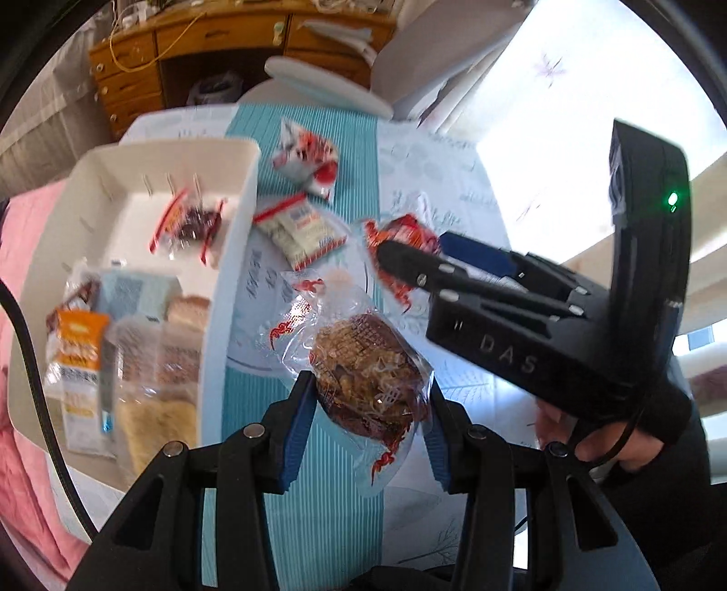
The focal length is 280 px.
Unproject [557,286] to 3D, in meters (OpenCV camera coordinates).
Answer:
(0.115, -0.013, 0.136)

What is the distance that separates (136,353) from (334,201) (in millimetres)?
273

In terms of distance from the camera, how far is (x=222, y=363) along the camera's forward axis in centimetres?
21.7

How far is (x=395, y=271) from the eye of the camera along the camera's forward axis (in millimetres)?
144

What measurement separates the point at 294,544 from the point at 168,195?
42.4 cm

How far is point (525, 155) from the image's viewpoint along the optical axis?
36.4 cm

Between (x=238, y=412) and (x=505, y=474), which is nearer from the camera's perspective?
(x=505, y=474)

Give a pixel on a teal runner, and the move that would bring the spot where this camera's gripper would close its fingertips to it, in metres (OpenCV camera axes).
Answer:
[357, 163], offset (-0.006, -0.239, 0.228)

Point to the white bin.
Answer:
[136, 159]

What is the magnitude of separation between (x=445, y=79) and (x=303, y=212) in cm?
39.5

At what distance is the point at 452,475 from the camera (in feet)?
0.211

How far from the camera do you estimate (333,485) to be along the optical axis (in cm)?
23.4

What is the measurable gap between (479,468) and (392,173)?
0.386m

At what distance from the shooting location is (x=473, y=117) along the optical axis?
0.400 metres

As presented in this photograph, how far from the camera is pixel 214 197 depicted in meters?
0.283

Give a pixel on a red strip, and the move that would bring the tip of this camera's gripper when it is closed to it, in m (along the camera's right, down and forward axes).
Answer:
(300, 232), offset (-0.065, -0.115, 0.154)

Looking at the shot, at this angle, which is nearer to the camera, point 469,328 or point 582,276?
point 469,328

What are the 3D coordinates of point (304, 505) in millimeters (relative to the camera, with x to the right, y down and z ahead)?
(-56, 192, 220)

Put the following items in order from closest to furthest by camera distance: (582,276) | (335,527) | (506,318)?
(506,318) < (582,276) < (335,527)

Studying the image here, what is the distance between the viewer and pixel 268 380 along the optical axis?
0.819 ft
